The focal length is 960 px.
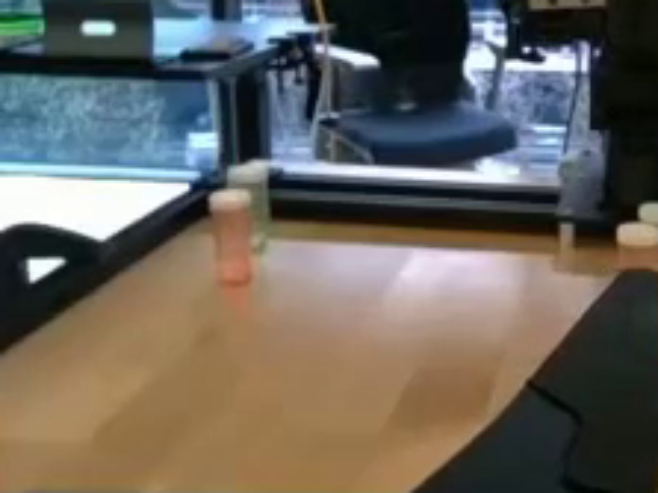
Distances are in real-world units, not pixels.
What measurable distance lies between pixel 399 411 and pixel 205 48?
1.90 meters

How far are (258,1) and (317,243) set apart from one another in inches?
88.29

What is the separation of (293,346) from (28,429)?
0.15 m

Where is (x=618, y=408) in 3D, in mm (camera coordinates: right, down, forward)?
(21, 12, 70)

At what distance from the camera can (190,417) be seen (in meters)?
0.54

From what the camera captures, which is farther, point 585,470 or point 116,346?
point 116,346

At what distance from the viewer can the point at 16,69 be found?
2.21m

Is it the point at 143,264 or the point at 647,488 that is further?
the point at 143,264

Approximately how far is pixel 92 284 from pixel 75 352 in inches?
4.28

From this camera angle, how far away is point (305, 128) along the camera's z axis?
103.94 inches

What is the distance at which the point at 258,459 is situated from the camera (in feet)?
1.61

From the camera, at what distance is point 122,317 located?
668 mm

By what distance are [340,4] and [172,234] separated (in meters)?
2.04

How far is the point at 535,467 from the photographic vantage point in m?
0.06

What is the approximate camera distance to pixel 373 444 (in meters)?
0.49

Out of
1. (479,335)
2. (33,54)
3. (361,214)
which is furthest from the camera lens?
(33,54)

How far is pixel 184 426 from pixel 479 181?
433mm

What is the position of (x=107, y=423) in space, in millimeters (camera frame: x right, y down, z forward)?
(-107, 88, 538)

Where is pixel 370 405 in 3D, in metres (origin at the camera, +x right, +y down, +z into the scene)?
(0.024, 0.084, 0.530)

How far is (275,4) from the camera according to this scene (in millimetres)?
2899

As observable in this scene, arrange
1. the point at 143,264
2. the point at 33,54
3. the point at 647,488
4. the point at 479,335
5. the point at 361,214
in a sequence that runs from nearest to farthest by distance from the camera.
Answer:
the point at 647,488
the point at 479,335
the point at 143,264
the point at 361,214
the point at 33,54

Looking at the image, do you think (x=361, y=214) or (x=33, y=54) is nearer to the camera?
(x=361, y=214)

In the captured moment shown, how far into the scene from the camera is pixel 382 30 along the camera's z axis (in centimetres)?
273.9
